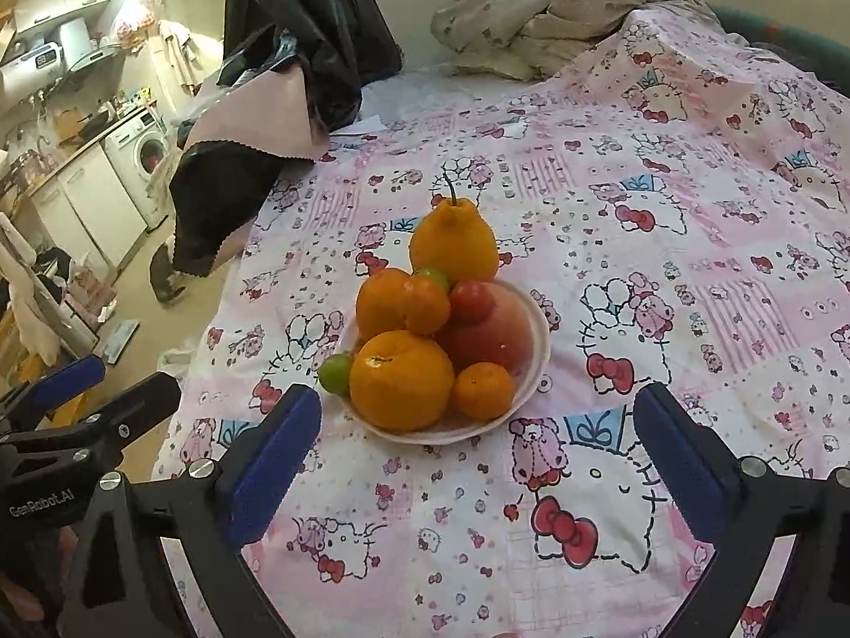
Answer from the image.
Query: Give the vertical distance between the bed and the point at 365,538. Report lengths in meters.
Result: It's 0.000 m up.
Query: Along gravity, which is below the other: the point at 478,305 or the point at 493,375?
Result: It's the point at 493,375.
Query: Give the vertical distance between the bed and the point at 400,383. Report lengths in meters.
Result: It's 0.063 m up.
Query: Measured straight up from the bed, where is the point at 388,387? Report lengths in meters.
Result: It's 0.063 m up.
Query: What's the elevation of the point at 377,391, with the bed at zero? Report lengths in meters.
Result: It's 0.061 m up.
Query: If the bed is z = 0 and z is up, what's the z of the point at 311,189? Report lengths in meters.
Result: Its height is 0.024 m.
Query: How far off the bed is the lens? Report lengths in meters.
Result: It's 0.282 m up.
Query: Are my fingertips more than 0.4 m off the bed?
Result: no
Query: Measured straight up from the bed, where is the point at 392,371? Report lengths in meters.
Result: It's 0.067 m up.
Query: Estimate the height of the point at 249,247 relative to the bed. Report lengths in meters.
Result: It's 0.016 m up.
